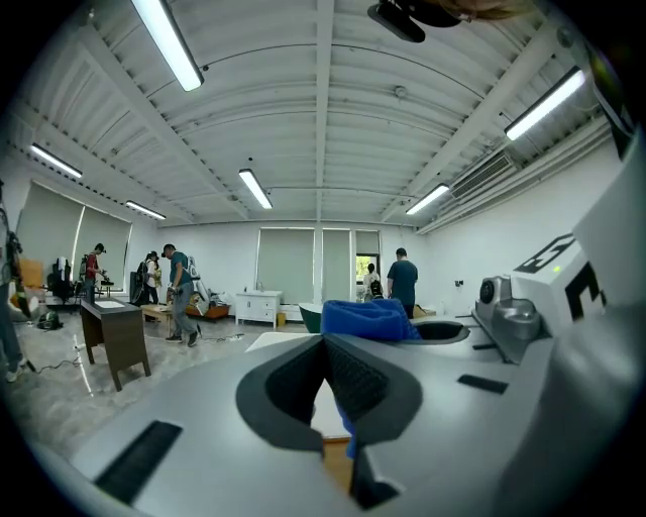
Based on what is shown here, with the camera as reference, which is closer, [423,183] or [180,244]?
[423,183]

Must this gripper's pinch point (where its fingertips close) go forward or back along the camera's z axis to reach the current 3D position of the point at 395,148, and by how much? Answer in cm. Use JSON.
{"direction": "forward", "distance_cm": 165.3}

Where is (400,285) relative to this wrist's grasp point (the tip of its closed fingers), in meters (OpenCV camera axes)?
(1.284, 0.362, 2.219)

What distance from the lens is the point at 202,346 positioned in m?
1.849

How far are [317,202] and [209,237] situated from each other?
318.5 cm

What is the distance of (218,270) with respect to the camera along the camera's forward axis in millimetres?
3665

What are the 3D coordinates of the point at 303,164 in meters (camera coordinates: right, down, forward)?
(-0.286, -1.520, 2.177)

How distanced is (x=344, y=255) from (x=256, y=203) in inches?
103.71

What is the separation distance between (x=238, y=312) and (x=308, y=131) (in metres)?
3.734

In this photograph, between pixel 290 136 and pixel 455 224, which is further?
pixel 455 224

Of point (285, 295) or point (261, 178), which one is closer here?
point (261, 178)

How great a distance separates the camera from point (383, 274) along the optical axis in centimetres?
404.8

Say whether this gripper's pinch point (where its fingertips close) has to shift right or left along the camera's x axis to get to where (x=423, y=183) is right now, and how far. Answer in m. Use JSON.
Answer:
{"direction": "right", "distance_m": 1.727}

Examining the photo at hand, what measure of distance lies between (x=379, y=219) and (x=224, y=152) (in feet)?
12.447

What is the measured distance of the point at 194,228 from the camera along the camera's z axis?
371.0cm

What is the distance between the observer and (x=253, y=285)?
12.284 ft

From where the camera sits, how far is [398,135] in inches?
60.14

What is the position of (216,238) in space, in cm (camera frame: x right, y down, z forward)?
(-291.8, -59.1, 375.4)

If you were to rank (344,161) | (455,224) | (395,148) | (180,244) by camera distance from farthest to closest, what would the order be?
1. (180,244)
2. (455,224)
3. (344,161)
4. (395,148)

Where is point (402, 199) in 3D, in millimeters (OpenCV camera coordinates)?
(1664, -1251, 2816)

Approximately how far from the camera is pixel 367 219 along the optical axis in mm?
4001

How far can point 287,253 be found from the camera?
4037 millimetres

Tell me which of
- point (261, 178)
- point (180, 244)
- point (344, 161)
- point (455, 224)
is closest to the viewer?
point (344, 161)

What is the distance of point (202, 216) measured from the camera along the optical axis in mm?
3672

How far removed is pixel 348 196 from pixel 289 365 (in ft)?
11.295

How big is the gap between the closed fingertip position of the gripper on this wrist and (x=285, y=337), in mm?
1509

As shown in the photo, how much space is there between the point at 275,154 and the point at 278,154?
0.045 meters
